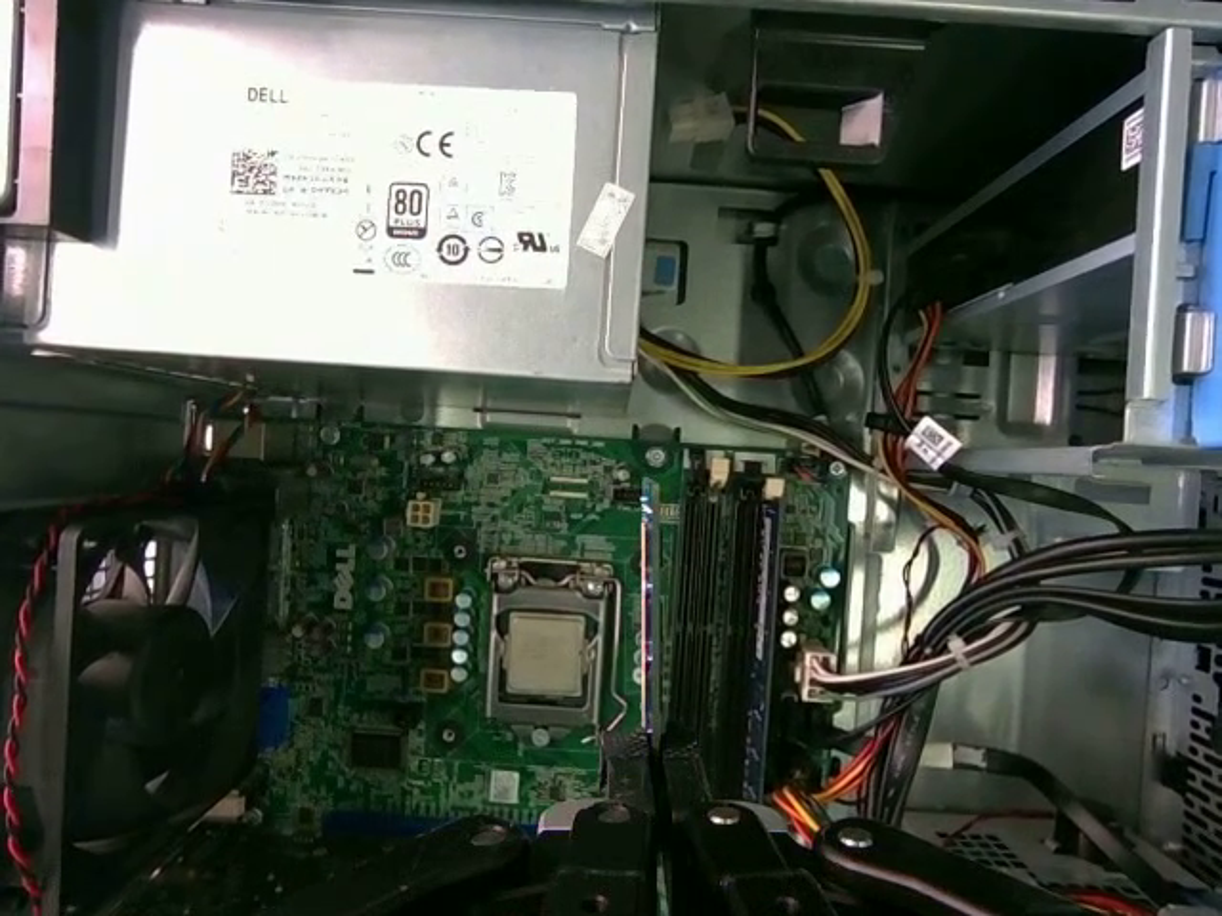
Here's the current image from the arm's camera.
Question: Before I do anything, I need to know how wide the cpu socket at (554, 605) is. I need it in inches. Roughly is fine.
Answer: About 2 in.

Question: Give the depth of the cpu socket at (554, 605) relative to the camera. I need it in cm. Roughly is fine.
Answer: About 30 cm.

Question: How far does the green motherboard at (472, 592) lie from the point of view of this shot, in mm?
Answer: About 303 mm.

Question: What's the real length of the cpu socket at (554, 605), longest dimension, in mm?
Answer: About 66 mm.

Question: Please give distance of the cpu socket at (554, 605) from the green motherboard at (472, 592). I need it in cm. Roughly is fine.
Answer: About 3 cm.

